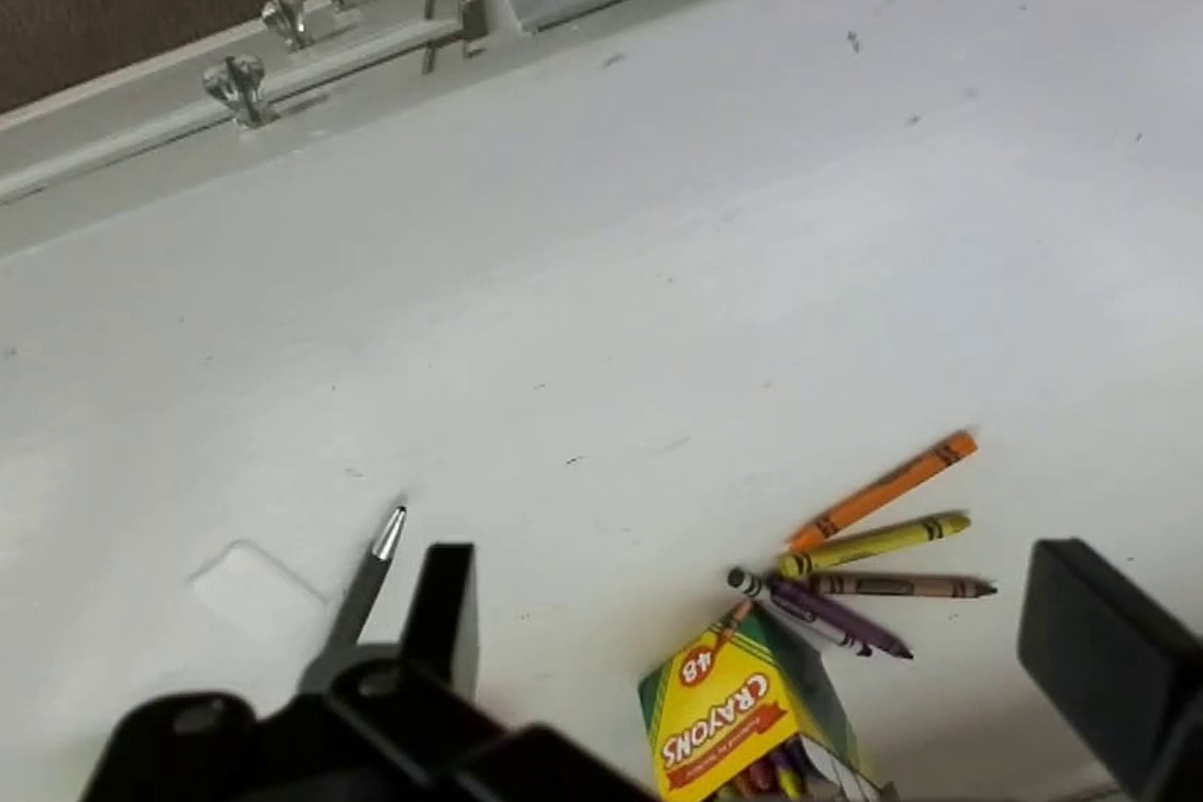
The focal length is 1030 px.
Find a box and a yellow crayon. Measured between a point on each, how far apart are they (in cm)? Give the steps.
Box: pixel (739, 697), depth ≈ 43.8 cm
Yellow crayon: pixel (938, 527), depth ≈ 45.6 cm
Offset across the image ≈ 11.6 cm
Depth offset = 45.6 − 43.8 = 1.8 cm
Straight-line distance = √(offset across the image² + depth offset²) = √(11.6² + 1.8²) = 11.7 cm
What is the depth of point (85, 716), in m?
0.474
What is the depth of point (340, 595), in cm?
45.2
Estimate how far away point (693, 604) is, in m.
0.472
